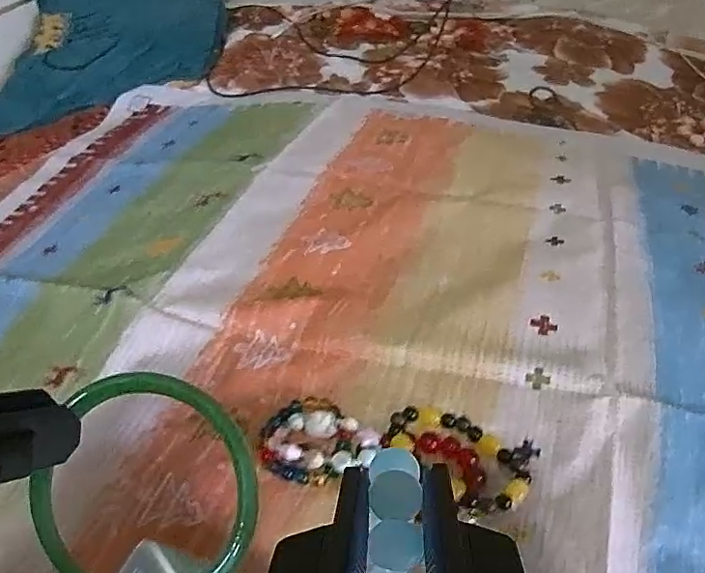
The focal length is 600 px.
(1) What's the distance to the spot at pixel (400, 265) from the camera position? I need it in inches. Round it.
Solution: approximately 19 inches
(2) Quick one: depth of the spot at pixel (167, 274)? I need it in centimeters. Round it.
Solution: approximately 48 centimeters
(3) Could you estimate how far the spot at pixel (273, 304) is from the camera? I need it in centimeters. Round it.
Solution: approximately 45 centimeters
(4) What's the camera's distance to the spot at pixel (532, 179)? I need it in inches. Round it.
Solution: approximately 23 inches
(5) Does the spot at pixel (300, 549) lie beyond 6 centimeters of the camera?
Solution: yes
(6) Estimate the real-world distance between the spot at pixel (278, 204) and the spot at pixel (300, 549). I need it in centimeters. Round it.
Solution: approximately 49 centimeters
